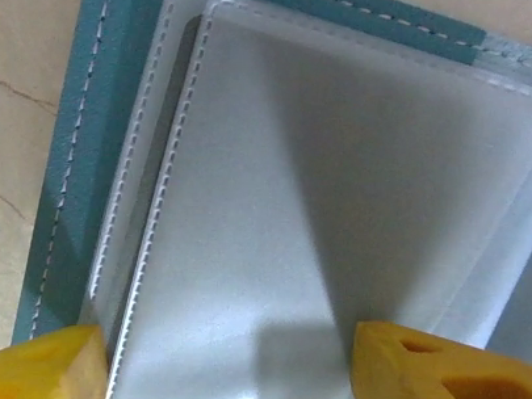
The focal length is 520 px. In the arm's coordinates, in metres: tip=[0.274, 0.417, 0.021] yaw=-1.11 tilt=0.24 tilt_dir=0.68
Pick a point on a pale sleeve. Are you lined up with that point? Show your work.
Pale sleeve: pixel (227, 393)
Where the gripper would land: (230, 336)
Gap right in the image ≈ -0.001 m
Gap up in the image ≈ -0.013 m
Image right, in the arm's axes = (cos(yaw), sin(yaw)) = (cos(-1.11), sin(-1.11)) = (0.445, -0.896)
Image up, in the arm's axes = (-sin(yaw), cos(yaw)) = (0.896, 0.445)
Move = gap right * image right + gap up * image up = -0.001 * (0.445, -0.896) + (-0.013) * (0.896, 0.445) = (-0.012, -0.005) m
New position = tip + move = (0.274, 0.417) + (-0.012, -0.005) = (0.262, 0.412) m
Length of the move = sqrt((-0.012)^2 + (-0.005)^2) = 0.013 m
Lined up (within 0.02 m)? 0.013 < 0.02, so yes
